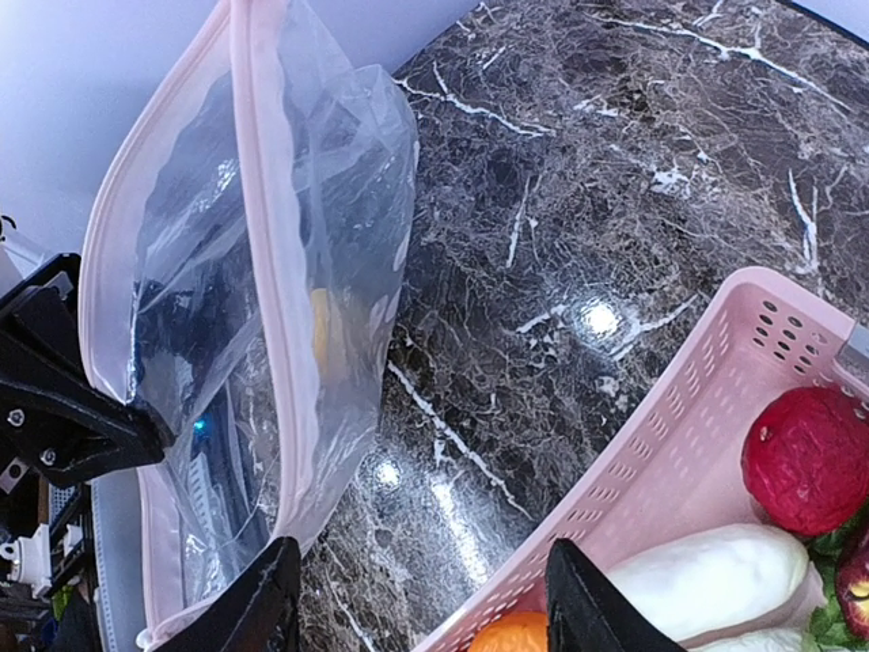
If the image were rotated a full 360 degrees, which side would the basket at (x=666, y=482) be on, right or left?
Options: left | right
right
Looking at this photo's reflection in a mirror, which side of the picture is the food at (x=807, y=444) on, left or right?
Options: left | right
left
